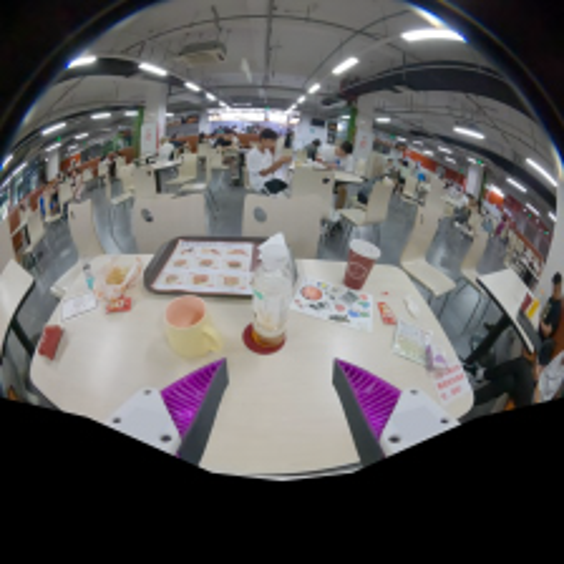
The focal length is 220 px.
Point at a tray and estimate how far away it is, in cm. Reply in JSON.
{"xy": [162, 260], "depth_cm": 60.7}
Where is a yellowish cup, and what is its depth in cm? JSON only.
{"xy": [190, 333], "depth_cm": 34.6}
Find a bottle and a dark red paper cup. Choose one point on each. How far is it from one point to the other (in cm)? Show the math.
Bottle: pixel (273, 285), depth ≈ 34.2 cm
Dark red paper cup: pixel (363, 255), depth ≈ 54.4 cm
Difference in the image plane ≈ 23.8 cm
Depth difference = 54.4 - 34.2 = 20.2 cm
Distance = sqrt(difference in the image plane^2 + depth difference^2) = sqrt(23.8^2 + 20.2^2) = 31.2 cm
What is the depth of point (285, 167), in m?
2.474
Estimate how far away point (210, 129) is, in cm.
574.7
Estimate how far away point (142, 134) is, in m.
4.522
